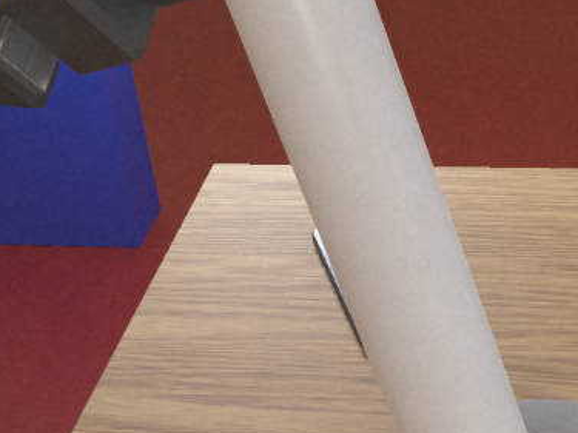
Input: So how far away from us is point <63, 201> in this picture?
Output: 2.30 m
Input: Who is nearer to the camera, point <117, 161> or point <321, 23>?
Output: Point <321, 23>
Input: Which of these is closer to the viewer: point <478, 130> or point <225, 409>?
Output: Point <225, 409>
